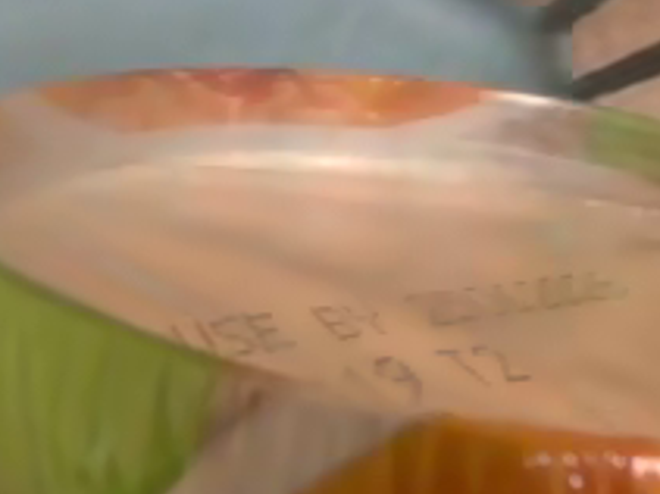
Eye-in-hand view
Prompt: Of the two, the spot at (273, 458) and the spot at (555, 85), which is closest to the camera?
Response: spot at (273, 458)

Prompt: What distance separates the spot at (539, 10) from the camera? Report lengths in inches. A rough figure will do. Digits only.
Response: 13

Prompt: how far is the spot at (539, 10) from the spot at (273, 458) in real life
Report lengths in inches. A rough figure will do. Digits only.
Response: 12

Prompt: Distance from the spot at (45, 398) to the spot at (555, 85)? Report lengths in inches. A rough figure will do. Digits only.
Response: 13

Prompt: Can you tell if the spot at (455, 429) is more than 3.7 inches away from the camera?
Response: No

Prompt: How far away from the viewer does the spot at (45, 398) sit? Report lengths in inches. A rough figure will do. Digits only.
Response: 2

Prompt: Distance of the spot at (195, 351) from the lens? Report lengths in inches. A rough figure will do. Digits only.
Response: 2

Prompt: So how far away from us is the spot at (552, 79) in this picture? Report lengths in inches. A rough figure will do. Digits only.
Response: 14

